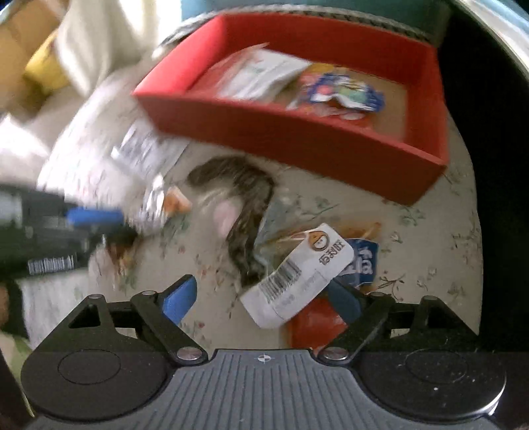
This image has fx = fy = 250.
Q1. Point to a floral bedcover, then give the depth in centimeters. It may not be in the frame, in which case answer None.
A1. (423,238), 18 cm

